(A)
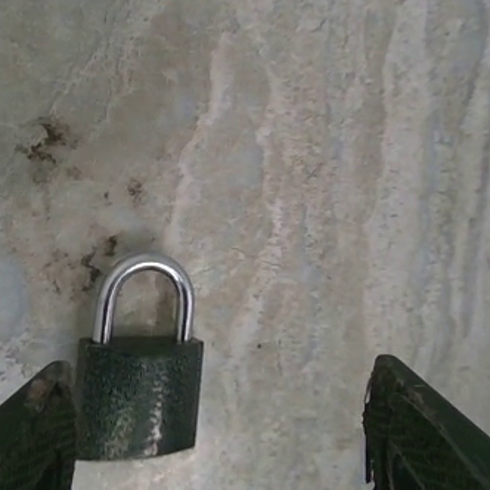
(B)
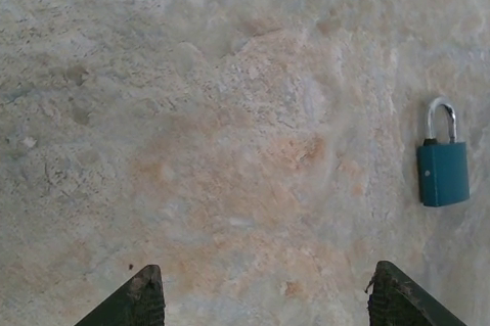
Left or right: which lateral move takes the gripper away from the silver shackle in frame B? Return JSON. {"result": "left"}
